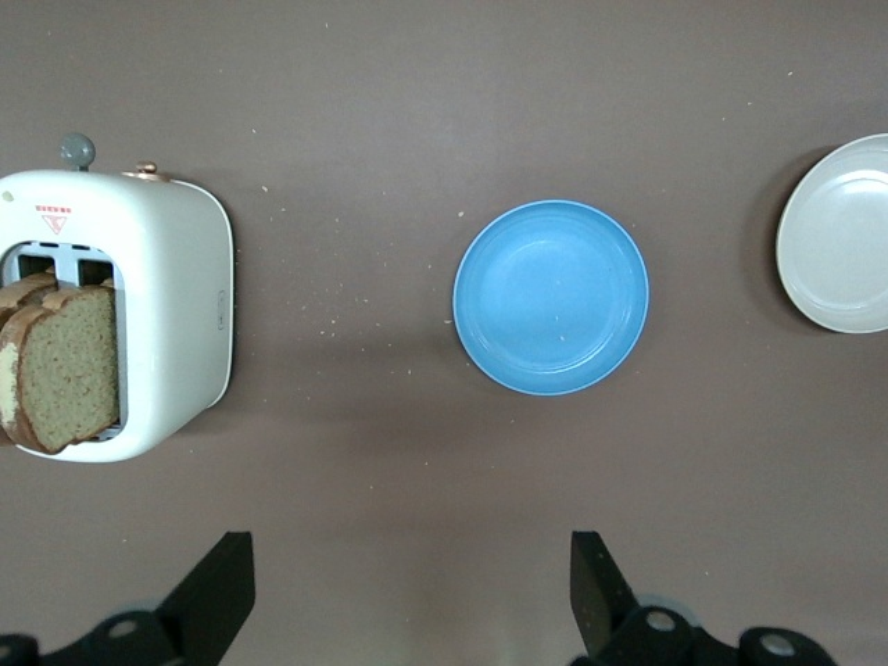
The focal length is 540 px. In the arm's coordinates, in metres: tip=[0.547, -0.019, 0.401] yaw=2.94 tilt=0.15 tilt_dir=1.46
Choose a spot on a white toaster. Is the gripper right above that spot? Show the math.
White toaster: at (167, 318)
Spot straight below the gripper: (432, 304)
Error right in the picture ~ -0.203 m
Error up in the picture ~ 0.021 m (measured parallel to the ground, though from here the point appears below the landing spot)
Picture right, in the arm's axes = (cos(yaw), sin(yaw)) = (cos(2.94), sin(2.94)) = (-0.980, 0.200)
Picture up, in the arm's axes = (-sin(yaw), cos(yaw)) = (-0.200, -0.980)
Move = error right * picture right + error up * picture up = -0.203 * (-0.980, 0.200) + 0.021 * (-0.200, -0.980) = (0.195, -0.061) m
Goal = tip + move = (0.547, -0.019) + (0.195, -0.061) = (0.742, -0.080) m
Length of the move = sqrt(0.195**2 + (-0.061)**2) = 0.204 m
Lined up (within 0.02 m)? 0.204 >= 0.02, so no
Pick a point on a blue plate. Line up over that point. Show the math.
Blue plate: at (552, 299)
Spot straight below the gripper: (432, 304)
Error right in the picture ~ 0.125 m
Error up in the picture ~ 0.004 m
Picture right, in the arm's axes = (cos(yaw), sin(yaw)) = (cos(2.94), sin(2.94)) = (-0.980, 0.200)
Picture up, in the arm's axes = (-sin(yaw), cos(yaw)) = (-0.200, -0.980)
Move = error right * picture right + error up * picture up = 0.125 * (-0.980, 0.200) + 0.004 * (-0.200, -0.980) = (-0.123, 0.021) m
Goal = tip + move = (0.547, -0.019) + (-0.123, 0.021) = (0.424, 0.002) m
Length of the move = sqrt((-0.123)**2 + 0.021**2) = 0.125 m
Already lined up (within 0.02 m)? 0.125 >= 0.02, so no
